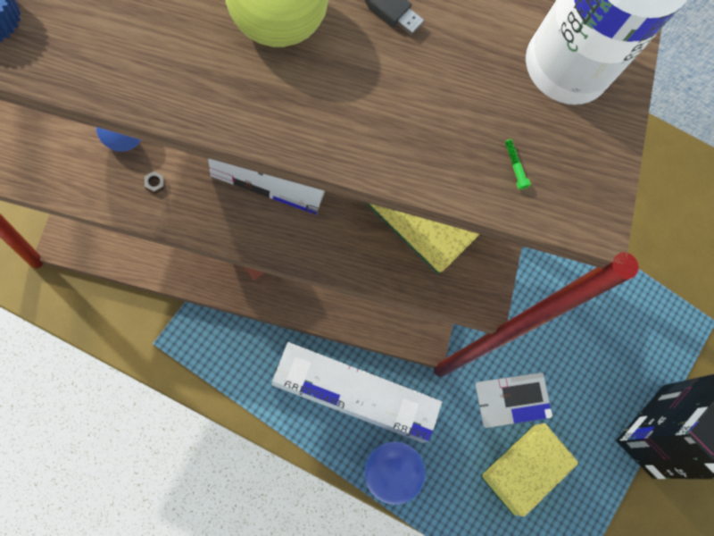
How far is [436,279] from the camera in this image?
2.298 ft

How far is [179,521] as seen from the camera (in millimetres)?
1739

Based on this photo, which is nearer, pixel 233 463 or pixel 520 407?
pixel 520 407

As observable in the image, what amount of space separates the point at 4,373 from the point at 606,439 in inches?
54.22

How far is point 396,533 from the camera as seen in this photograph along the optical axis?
1792mm

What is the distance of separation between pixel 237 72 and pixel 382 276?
0.273 meters

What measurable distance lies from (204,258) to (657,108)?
763mm

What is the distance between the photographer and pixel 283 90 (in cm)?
47.2

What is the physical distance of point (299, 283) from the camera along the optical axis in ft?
3.029

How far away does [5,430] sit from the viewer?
1741mm

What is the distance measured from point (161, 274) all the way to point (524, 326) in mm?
455

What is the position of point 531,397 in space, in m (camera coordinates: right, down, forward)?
(0.209, 0.155, 0.939)

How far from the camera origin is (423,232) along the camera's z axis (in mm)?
666

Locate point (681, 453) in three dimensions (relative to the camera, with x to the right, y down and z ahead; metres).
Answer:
(0.342, 0.195, 0.825)

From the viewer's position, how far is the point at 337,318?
3.013ft

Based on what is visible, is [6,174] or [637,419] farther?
[637,419]

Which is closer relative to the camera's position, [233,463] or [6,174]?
[6,174]

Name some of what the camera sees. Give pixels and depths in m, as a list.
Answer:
- sponge (529, 469): 0.880 m
- ball (394, 473): 0.832 m
- box (357, 393): 0.876 m
- nut (153, 177): 0.686 m
